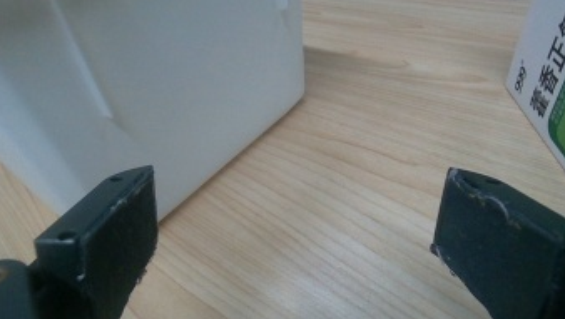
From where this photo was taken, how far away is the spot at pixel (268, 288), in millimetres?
Maybe 145 millimetres.
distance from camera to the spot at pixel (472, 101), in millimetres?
223 millimetres from the camera.
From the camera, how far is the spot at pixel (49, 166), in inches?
4.8 inches, roughly.
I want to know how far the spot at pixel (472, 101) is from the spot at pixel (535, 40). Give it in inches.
Looks like 1.7 inches.
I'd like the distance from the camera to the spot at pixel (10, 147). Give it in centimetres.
Roughly 12.2 centimetres.
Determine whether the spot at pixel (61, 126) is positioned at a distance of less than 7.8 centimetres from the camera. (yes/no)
no
